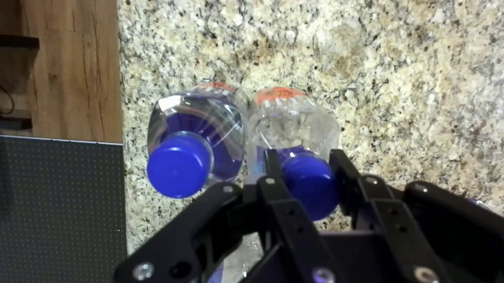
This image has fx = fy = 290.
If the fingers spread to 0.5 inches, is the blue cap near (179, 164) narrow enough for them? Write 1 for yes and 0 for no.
0
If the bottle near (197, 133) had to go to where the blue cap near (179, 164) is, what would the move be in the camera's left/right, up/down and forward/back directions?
Left: 0.1 inches, down: 0.6 inches, back: 1.0 inches
